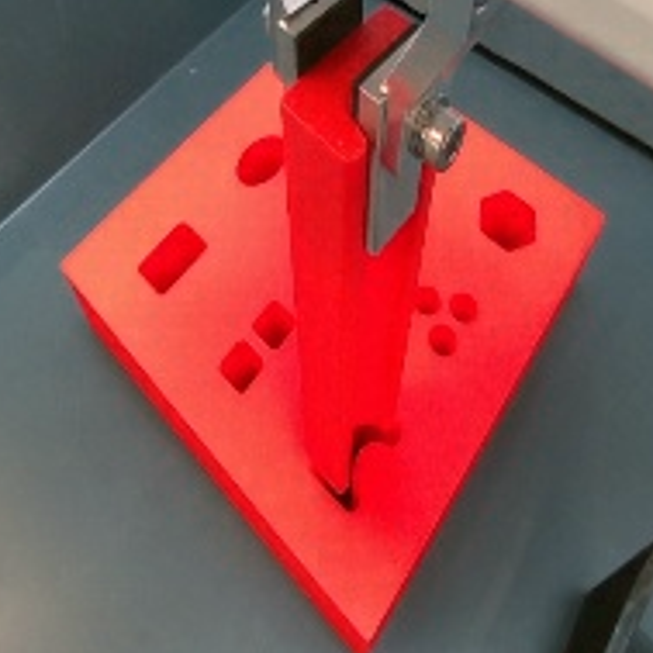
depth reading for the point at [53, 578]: 0.28 m
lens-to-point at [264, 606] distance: 0.27 m
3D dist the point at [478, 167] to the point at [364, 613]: 0.21 m
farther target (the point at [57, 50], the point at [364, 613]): the point at [57, 50]
